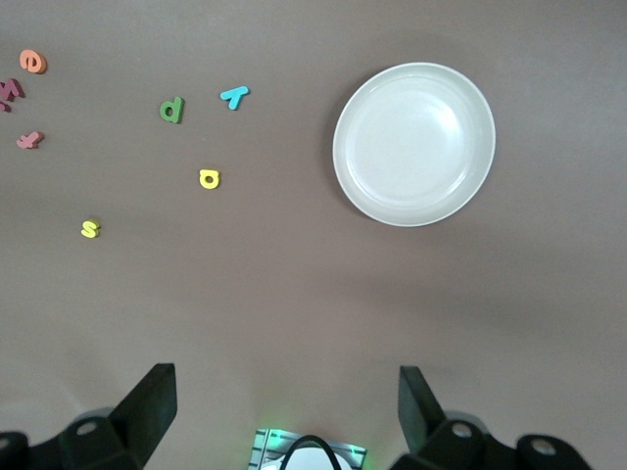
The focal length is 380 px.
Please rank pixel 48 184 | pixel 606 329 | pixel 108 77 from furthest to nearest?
pixel 606 329 → pixel 48 184 → pixel 108 77

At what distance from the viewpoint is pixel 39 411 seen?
0.652 meters

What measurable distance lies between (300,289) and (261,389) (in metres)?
0.196

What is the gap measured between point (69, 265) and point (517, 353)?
0.694 m

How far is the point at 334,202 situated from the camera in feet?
1.689

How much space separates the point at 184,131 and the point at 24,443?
0.437m

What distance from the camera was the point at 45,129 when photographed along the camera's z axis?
496 mm

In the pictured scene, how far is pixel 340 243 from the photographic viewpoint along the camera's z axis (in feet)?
1.751

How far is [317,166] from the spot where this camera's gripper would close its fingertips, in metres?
0.369

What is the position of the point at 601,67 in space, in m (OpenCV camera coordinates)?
(0.342, -0.203, 0.450)

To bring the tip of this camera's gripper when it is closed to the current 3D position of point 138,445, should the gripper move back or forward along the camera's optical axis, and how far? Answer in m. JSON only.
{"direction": "back", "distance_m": 0.045}

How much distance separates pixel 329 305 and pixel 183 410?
1.060 feet

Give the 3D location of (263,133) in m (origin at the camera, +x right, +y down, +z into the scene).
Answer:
(-0.068, -0.133, 0.489)

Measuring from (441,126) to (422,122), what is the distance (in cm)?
2.4

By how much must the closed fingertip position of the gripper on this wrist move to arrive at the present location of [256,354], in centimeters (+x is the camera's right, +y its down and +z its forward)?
(-8.4, 12.8, 43.6)

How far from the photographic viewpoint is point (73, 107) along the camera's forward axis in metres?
0.485

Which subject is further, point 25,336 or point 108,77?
point 25,336

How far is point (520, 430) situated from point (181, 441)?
1.913 feet

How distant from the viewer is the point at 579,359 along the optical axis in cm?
58.2

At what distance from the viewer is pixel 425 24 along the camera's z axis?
0.443m

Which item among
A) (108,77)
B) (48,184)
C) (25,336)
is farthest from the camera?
(25,336)

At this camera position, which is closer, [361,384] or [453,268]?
[453,268]

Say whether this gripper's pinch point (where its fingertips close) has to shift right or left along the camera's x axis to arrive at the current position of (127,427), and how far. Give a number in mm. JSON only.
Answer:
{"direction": "left", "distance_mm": 46}

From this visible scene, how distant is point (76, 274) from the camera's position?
0.564 meters

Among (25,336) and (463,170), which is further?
(25,336)

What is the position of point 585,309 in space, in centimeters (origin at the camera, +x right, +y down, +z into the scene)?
(39.8, 10.8, 55.4)

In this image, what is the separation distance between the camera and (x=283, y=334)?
586 mm
